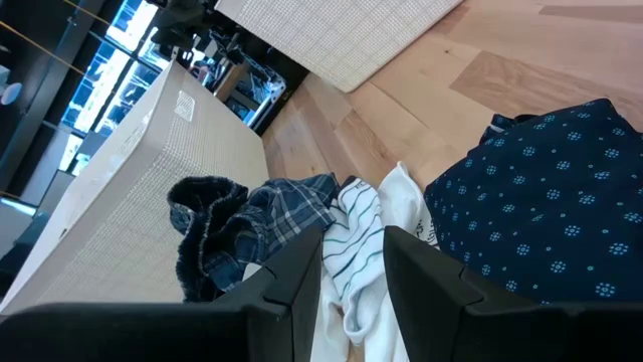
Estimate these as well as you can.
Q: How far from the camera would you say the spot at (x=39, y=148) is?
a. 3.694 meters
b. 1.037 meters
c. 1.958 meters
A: a.
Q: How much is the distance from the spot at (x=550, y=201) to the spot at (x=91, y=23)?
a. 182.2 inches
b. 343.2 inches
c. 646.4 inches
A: a.
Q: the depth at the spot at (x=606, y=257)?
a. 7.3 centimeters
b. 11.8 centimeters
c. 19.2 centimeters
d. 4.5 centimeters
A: b.
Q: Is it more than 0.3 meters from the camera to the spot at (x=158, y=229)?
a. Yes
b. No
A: a.
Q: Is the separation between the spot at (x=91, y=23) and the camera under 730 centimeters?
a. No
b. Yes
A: b.
